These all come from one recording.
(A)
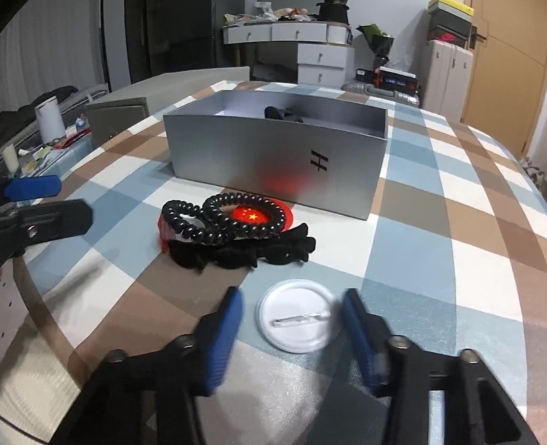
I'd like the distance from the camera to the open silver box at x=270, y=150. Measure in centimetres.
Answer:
Estimated at 17.0 centimetres.
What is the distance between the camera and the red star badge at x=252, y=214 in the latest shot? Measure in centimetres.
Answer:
That's 16.9 centimetres.
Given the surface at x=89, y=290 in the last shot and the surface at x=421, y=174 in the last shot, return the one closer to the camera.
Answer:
Should be the surface at x=89, y=290 in the last shot.
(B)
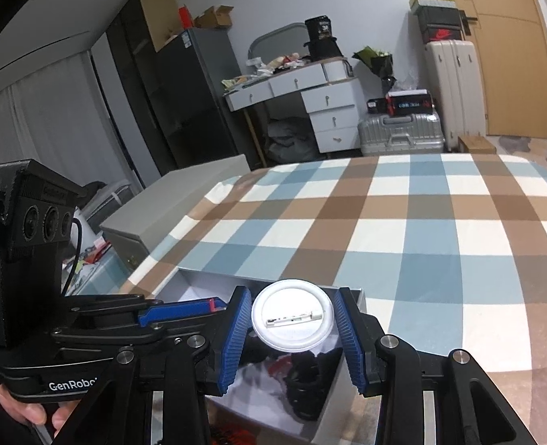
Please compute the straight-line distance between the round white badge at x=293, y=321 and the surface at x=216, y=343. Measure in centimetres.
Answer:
Looks like 5.0 centimetres.
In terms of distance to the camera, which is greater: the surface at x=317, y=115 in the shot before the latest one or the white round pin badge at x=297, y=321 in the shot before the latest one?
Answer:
The more distant is the surface at x=317, y=115 in the shot before the latest one.
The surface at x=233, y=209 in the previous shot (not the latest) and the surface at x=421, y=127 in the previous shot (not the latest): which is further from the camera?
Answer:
My answer is the surface at x=421, y=127 in the previous shot (not the latest).
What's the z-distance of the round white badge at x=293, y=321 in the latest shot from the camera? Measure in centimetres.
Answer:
Roughly 11.5 centimetres.
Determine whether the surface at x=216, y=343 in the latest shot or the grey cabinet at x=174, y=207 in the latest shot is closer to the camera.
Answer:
Pretty sure it's the surface at x=216, y=343 in the latest shot.
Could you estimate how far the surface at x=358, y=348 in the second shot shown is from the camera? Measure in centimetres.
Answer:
7.2 centimetres or so.
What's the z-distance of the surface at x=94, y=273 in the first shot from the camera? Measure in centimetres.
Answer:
14.0 centimetres from the camera.
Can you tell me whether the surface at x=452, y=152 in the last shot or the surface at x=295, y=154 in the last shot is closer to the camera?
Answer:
The surface at x=452, y=152 in the last shot sits closer.
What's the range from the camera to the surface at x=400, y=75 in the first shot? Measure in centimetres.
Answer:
106.2 centimetres.
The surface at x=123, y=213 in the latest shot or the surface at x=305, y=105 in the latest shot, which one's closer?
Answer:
That's the surface at x=123, y=213 in the latest shot.
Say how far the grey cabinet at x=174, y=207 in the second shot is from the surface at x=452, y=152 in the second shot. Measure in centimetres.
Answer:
The distance is about 148.8 centimetres.
